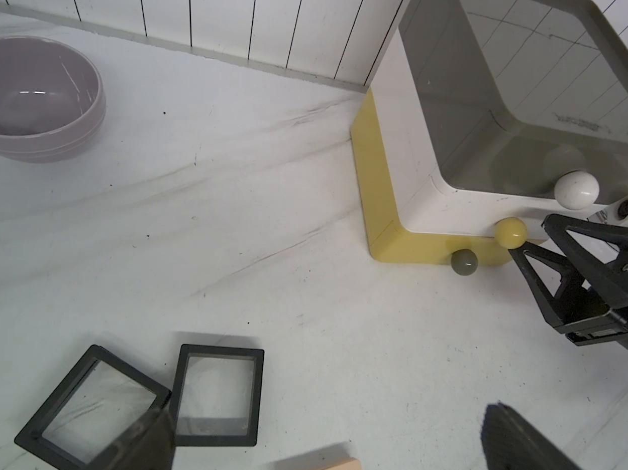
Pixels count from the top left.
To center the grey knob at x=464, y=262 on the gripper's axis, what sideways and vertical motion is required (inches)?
6.3 inches to the right, 4.3 inches down
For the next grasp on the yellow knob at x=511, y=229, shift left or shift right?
right
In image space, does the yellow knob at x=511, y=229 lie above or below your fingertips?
above
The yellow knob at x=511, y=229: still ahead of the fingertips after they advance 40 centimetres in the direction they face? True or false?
false
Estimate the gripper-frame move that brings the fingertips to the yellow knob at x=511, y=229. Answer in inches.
7.0 inches to the right, 2.1 inches down, 8.5 inches forward
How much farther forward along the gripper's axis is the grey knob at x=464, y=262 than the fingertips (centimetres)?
25.3 centimetres
